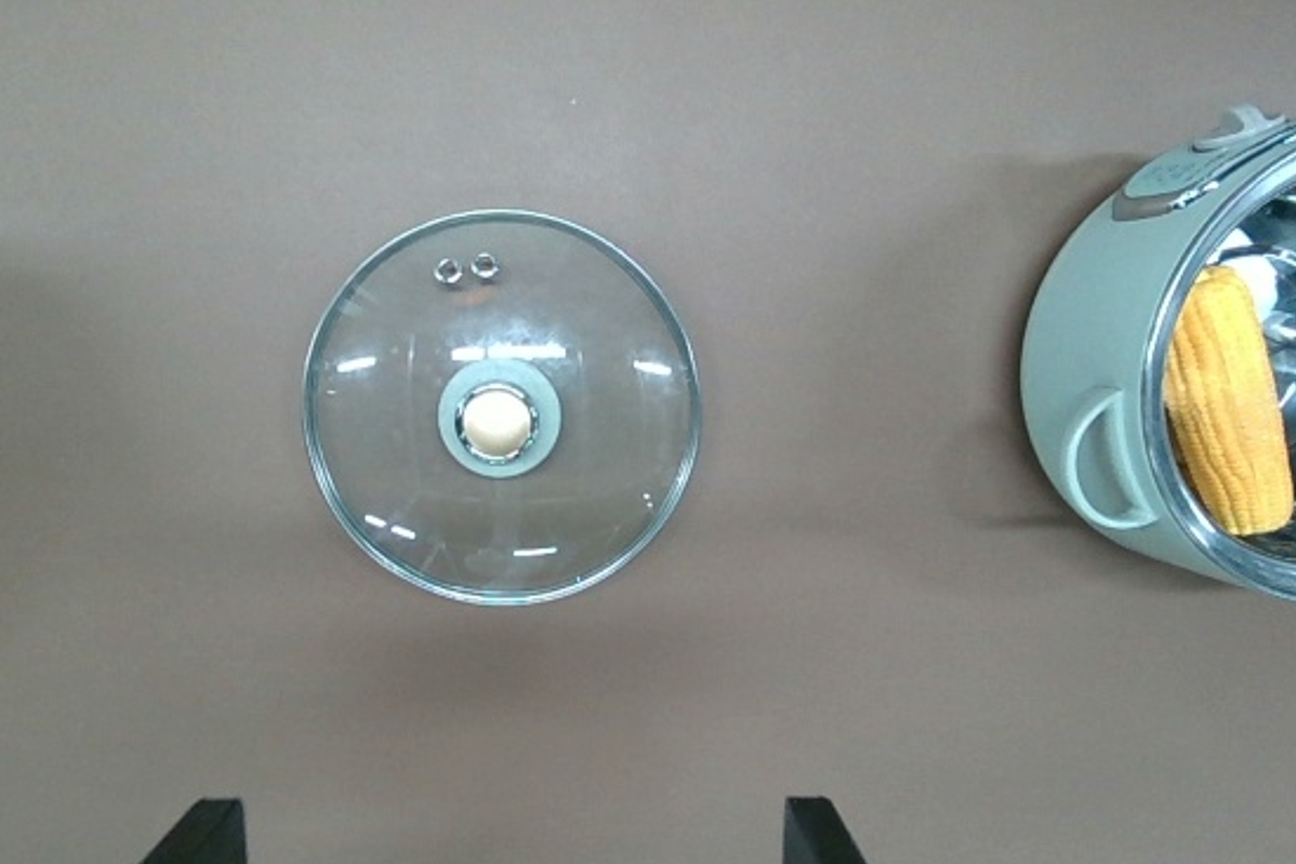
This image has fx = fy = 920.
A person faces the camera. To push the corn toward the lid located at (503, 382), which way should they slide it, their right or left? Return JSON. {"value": "right"}
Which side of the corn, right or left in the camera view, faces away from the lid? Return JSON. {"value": "right"}
